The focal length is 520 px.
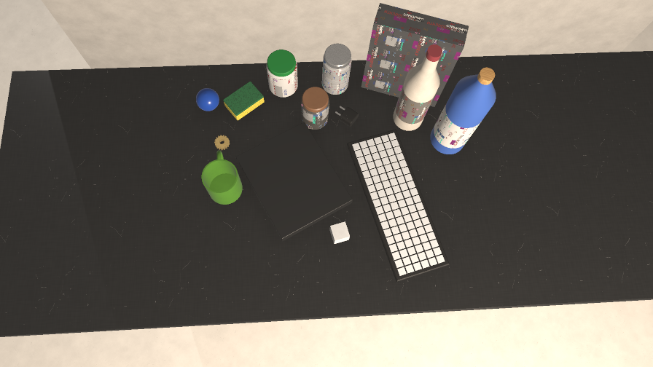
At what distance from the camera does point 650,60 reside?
4.666ft

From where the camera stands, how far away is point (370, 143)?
129.4 cm

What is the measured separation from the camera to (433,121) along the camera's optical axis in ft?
4.39

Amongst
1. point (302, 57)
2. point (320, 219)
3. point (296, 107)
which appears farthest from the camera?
point (302, 57)

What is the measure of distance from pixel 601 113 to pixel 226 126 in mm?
971

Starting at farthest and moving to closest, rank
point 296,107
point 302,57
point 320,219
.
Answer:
1. point 302,57
2. point 296,107
3. point 320,219

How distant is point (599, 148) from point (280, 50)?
841 millimetres

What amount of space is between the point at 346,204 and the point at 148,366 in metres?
1.16

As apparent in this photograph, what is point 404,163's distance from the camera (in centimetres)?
128.0

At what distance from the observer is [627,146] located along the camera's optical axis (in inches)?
52.56

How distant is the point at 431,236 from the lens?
1.22 meters

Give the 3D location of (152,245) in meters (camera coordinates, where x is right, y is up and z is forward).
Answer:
(-0.402, -0.144, 1.210)

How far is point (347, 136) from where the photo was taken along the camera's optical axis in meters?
1.32

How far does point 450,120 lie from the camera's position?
116.7cm

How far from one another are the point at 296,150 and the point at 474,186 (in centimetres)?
44.3

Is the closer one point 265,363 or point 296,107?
point 296,107

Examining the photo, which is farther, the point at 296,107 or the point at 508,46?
the point at 508,46

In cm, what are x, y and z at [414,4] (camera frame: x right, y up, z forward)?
(27.8, 56.9, 165.8)

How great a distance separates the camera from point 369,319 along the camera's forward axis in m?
2.01

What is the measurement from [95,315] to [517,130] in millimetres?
1103

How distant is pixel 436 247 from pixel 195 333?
44.87 inches

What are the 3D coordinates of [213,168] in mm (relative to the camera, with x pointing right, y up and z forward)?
(-264, 35, 1217)
